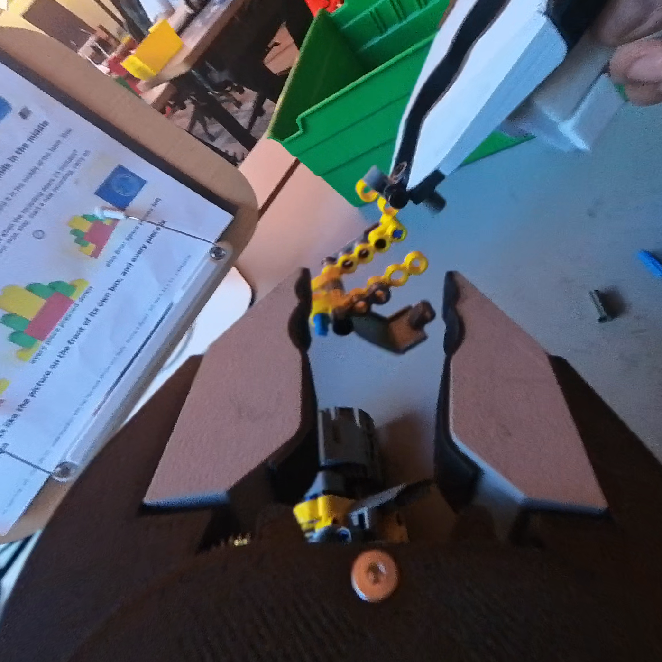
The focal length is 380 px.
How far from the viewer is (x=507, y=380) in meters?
0.08

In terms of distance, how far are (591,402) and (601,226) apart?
176mm

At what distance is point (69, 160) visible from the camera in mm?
315

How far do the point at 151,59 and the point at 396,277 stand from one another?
1900 mm

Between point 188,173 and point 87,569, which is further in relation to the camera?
point 188,173

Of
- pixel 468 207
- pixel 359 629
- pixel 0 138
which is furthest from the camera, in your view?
pixel 0 138

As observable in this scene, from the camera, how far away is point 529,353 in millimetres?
87

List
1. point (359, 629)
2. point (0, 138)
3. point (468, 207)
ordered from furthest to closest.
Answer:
point (0, 138)
point (468, 207)
point (359, 629)

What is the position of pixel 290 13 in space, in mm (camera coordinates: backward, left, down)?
(-2055, 210, -1759)

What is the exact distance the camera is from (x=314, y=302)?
0.454 feet

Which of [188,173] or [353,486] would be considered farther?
[188,173]

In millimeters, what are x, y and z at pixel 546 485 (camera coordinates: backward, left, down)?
(-62, -37, 26)

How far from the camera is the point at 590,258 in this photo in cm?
19.4

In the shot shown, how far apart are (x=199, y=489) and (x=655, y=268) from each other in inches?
8.40

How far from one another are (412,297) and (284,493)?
8.30 inches

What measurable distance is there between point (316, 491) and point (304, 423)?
0.11 m

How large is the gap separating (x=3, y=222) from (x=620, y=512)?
0.39 metres

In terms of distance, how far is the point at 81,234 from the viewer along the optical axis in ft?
1.05

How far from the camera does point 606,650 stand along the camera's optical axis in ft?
0.14

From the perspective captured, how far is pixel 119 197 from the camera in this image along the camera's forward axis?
1.064 feet

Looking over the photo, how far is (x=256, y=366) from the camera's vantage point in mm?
92

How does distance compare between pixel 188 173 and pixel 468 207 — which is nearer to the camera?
pixel 468 207

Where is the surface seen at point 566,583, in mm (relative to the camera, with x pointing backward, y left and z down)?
(-47, -30, 32)
